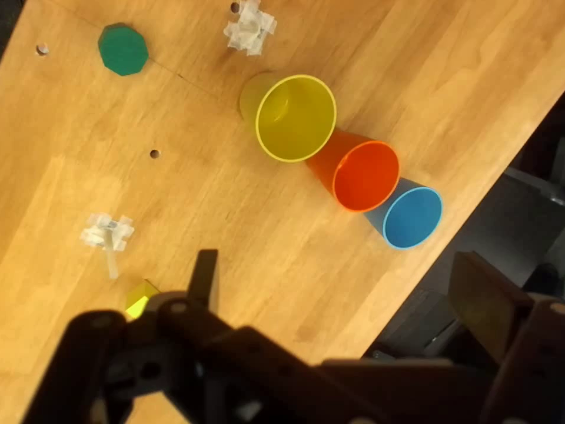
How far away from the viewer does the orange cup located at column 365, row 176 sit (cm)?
49.5 centimeters

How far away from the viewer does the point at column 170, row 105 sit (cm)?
41.6 centimeters

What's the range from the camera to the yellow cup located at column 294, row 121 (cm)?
43.8 centimeters

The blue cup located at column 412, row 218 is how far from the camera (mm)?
529 millimeters

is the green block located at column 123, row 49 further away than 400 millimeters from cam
No

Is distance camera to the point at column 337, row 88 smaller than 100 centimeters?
Yes

